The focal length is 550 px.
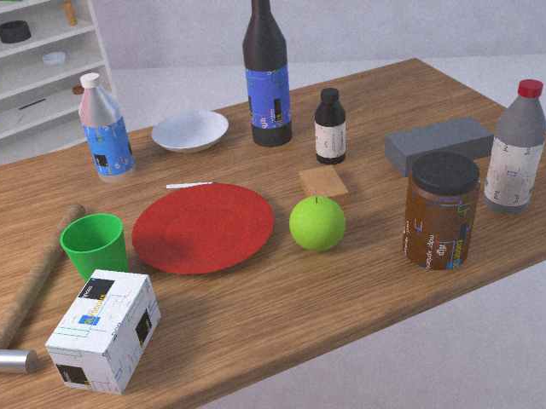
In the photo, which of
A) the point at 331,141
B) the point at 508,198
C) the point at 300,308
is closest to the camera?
the point at 300,308

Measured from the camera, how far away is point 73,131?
2.300m

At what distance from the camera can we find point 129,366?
0.626 m

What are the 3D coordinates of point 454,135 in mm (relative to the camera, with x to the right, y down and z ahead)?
(307, -116, 918)

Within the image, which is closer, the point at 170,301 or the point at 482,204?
the point at 170,301

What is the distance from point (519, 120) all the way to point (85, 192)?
0.697 meters

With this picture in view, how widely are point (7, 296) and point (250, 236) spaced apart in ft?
1.129

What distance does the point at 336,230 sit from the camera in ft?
2.432

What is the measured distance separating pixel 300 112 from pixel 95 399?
69.6cm

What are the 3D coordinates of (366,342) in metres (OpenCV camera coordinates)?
(0.259, 0.382, 1.510)

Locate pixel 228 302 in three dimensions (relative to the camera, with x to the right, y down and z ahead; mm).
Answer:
(-58, 129, 714)

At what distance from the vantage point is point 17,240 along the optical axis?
853mm

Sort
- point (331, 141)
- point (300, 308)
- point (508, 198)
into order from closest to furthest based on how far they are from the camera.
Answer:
point (300, 308) < point (508, 198) < point (331, 141)

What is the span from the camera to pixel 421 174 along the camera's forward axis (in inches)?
26.42

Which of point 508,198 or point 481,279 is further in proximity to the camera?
point 508,198

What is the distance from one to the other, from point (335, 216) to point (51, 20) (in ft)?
6.083

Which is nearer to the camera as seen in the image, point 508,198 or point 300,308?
point 300,308

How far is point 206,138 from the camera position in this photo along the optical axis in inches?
41.55

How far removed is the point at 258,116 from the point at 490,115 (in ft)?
1.492

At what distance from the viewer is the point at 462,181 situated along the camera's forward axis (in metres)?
0.652

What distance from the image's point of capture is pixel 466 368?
4.648ft

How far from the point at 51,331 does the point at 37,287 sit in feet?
0.249

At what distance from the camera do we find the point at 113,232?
756 mm
